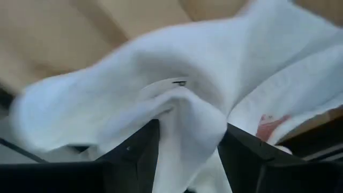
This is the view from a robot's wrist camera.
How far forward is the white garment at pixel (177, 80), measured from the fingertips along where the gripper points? 0.8 cm.
